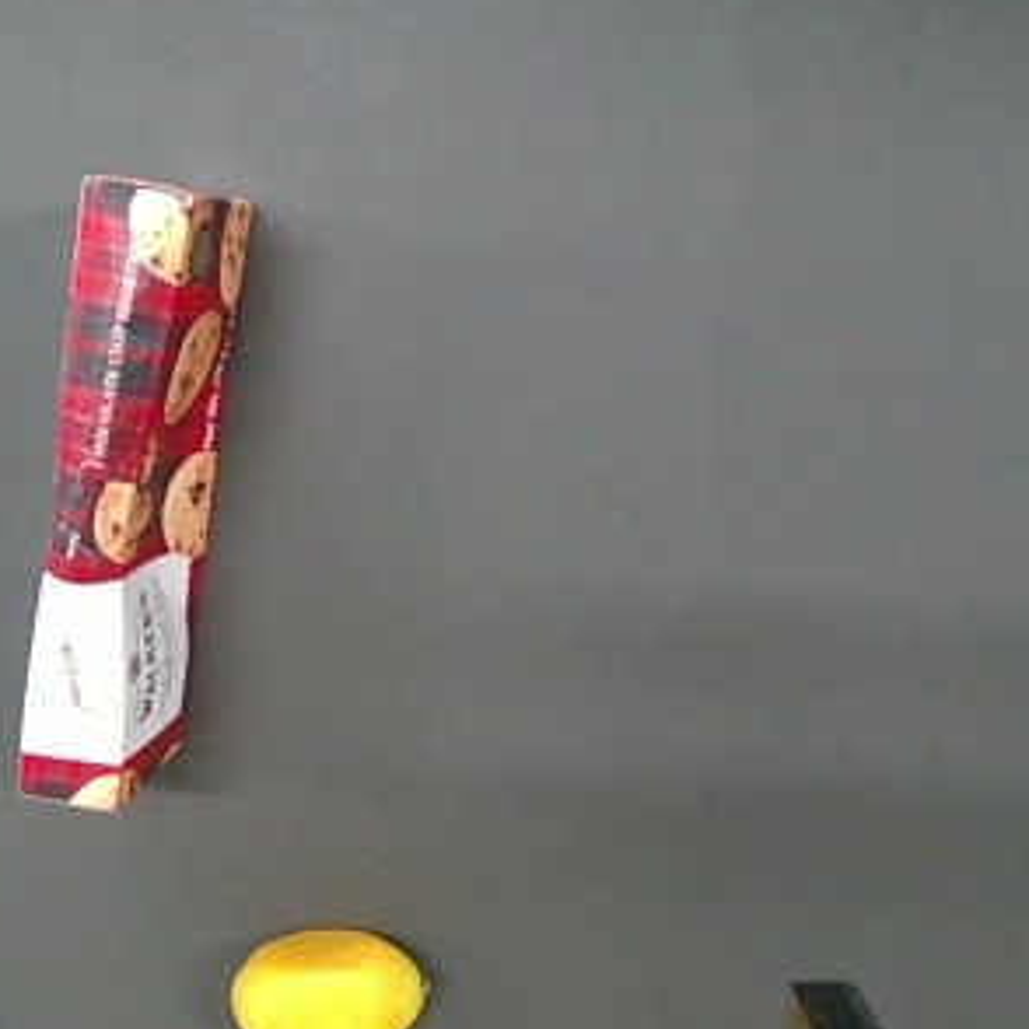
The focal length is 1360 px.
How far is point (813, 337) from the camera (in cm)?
54.7
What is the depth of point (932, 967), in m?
0.606
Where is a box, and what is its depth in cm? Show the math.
Position in the image: (159, 274)
Edge pixels: (89, 807), (169, 185)
Size in the image = √((169 - 89)² + (807 - 185)²) = 627 px
True size ≈ 22.4 cm
Depth = focal length · true size / size in the image = 1360 · 22.4 / 627 = 48.6 cm
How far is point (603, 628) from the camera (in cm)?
57.2
